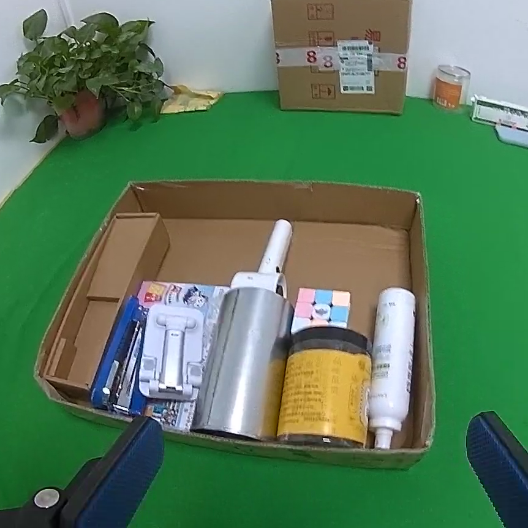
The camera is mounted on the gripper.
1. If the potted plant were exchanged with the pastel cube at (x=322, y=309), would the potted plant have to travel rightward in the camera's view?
yes
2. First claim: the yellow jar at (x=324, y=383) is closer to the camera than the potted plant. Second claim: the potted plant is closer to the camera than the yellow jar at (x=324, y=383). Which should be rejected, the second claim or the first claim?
the second claim
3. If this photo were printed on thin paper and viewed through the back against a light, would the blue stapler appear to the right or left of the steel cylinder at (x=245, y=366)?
right
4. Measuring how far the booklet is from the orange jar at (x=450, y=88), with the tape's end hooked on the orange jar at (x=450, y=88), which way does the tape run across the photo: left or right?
left
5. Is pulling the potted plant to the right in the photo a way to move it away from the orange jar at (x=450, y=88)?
no
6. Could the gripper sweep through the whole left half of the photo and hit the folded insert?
yes
